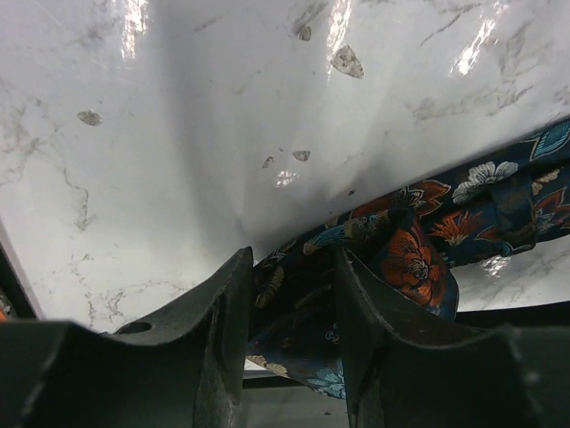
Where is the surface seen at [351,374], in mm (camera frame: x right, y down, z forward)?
(18, 44, 103)

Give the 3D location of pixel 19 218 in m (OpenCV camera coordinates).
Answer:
(-0.092, 0.001, 0.132)

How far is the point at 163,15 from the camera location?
0.09 metres

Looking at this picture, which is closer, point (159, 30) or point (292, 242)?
point (159, 30)

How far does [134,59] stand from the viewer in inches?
3.80

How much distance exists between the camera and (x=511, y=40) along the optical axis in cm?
10.3

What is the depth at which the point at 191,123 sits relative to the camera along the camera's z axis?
0.367 feet

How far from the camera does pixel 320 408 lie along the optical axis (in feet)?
1.07

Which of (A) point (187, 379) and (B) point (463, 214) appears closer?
(A) point (187, 379)

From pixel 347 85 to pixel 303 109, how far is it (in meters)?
0.01

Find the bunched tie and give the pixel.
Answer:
(465, 202)

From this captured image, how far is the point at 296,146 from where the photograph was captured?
4.82 inches

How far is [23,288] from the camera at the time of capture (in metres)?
0.16

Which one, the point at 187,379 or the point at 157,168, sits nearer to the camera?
the point at 187,379

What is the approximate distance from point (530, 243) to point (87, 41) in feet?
0.55

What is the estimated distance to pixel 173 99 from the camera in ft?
0.35

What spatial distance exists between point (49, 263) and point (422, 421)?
149 mm

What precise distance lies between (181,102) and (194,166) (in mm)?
24
